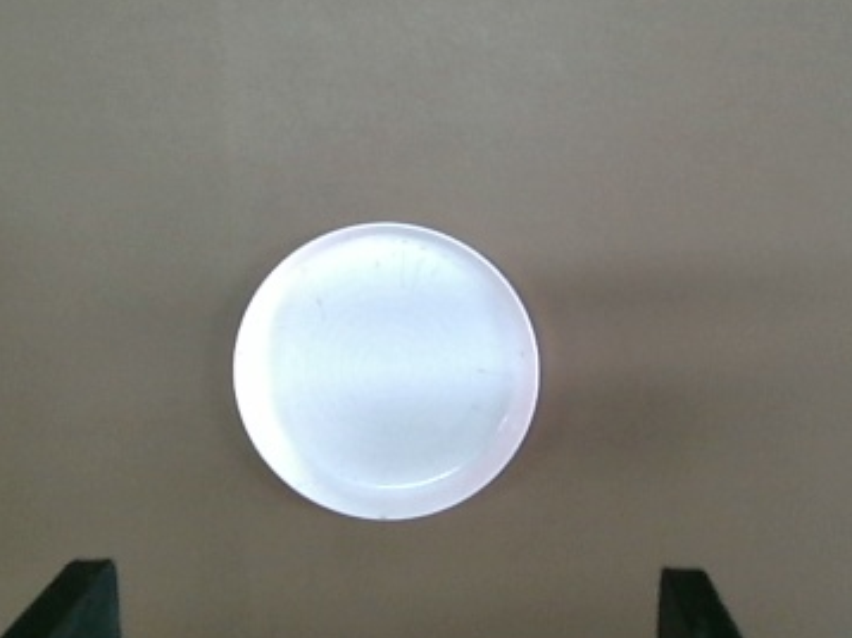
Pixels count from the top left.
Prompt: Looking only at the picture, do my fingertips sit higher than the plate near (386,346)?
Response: no

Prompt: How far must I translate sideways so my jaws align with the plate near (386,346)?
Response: 1.2 inches left

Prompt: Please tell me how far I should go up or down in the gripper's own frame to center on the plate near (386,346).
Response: 1.8 inches down

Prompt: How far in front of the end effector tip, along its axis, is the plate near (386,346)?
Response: 16.1 inches

